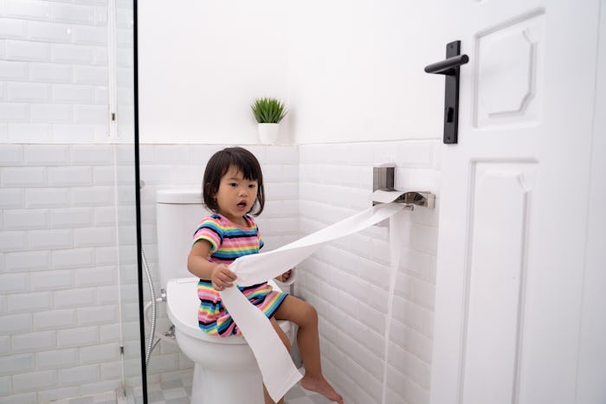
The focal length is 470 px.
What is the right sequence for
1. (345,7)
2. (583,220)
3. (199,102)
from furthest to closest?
(199,102) → (345,7) → (583,220)

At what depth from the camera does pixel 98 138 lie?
2174 millimetres

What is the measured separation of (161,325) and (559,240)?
181 cm

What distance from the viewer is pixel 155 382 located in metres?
2.28

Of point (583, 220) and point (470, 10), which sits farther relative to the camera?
point (470, 10)

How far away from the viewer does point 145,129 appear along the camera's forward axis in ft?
7.38

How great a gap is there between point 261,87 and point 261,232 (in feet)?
2.47

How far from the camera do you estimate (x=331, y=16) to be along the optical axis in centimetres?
207

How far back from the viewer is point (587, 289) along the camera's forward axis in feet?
3.11

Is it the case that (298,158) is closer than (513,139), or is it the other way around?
(513,139)

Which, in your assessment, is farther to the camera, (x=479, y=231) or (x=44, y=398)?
(x=44, y=398)

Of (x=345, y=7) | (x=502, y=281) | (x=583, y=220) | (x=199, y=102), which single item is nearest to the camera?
(x=583, y=220)

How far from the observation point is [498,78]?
117cm

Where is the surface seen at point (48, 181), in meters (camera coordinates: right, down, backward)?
(-1.10, -0.09, -2.04)

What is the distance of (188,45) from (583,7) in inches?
70.8

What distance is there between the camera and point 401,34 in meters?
1.60

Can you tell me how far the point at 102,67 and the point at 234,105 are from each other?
2.07 feet

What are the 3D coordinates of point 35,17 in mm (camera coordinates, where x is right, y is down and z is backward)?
(-1157, -796, -2049)

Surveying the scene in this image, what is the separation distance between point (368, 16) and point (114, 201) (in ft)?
4.46

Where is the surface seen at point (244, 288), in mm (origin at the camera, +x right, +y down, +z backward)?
(-203, 301, -1647)

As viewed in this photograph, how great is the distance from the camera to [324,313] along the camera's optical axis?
2219 millimetres

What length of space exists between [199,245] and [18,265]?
101 cm

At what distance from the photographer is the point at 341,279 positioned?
2045mm
